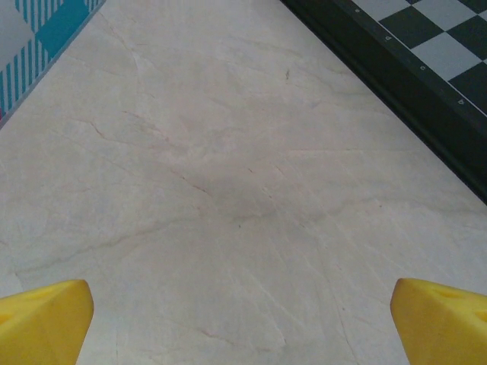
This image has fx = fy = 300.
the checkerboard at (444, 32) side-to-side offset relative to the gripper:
right: 0.173 meters
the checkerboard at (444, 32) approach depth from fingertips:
0.213 meters
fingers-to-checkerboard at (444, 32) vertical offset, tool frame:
up: 0.078 meters
